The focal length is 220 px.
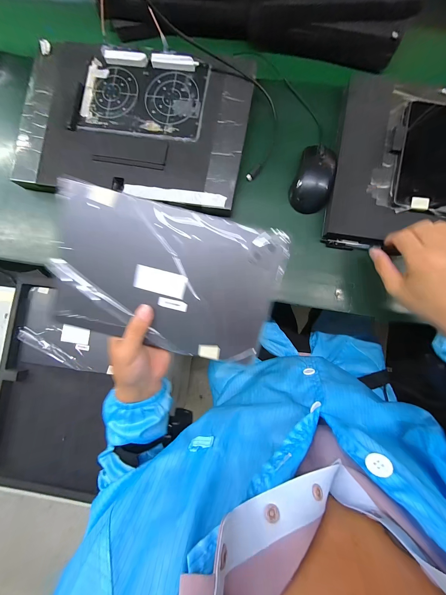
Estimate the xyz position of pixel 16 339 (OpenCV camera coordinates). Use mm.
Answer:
(-438, 89, 469)

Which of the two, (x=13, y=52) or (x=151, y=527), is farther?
(x=13, y=52)

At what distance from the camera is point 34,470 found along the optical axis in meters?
0.452

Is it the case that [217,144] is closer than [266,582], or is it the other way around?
[266,582]

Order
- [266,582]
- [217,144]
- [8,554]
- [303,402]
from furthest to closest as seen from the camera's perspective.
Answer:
1. [8,554]
2. [217,144]
3. [303,402]
4. [266,582]

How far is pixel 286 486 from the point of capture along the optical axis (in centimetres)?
18.8

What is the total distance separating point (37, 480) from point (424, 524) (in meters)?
0.633

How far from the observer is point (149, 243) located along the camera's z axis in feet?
0.840

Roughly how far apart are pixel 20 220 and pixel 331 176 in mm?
536

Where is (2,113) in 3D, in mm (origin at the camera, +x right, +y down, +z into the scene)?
(-416, -348, 418)

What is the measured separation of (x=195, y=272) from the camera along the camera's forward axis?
0.259m

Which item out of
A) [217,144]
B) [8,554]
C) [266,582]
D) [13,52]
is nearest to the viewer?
[266,582]

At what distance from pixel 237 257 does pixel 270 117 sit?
0.288 meters

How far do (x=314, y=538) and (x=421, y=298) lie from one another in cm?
27.2

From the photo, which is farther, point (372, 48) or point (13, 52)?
point (13, 52)

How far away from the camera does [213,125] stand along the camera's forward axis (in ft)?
1.185

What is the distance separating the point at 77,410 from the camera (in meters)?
0.469

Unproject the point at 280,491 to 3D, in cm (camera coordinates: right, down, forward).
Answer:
(4.8, 16.1, 18.4)

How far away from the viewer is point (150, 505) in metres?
0.201

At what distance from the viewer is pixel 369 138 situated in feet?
1.142

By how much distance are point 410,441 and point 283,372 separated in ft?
0.607

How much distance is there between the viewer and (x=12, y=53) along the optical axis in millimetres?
429

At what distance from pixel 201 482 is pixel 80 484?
416 mm
